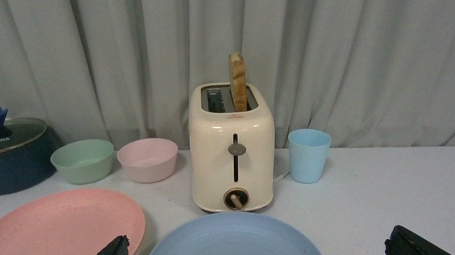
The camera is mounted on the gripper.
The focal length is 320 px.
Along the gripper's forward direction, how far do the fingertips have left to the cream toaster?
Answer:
Approx. 328 mm.
